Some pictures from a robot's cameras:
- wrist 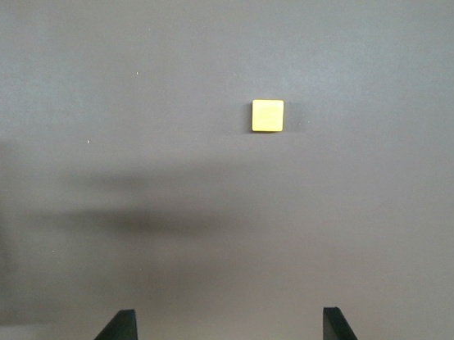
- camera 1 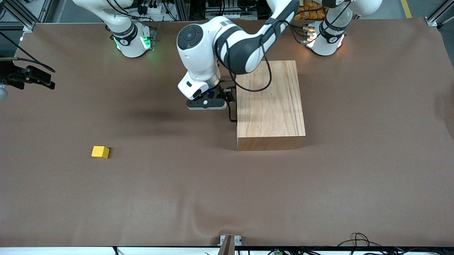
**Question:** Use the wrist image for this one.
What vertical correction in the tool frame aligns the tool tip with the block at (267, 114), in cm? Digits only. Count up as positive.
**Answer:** 15.4

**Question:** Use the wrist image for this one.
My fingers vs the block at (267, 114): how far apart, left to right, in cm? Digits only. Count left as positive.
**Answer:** -4.1

